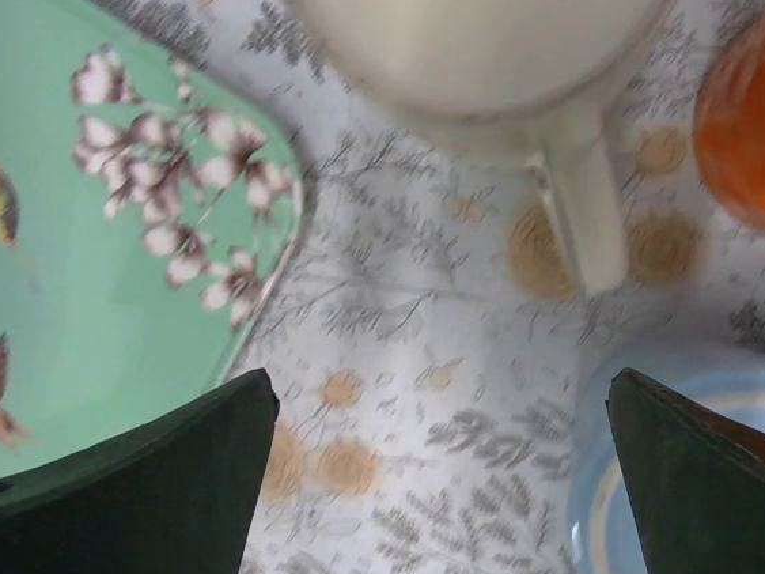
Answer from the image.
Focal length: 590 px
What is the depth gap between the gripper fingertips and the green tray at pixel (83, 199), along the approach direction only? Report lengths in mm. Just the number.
135
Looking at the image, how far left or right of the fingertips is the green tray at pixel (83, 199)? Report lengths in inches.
6.7 left
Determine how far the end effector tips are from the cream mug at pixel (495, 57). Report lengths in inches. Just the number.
3.1
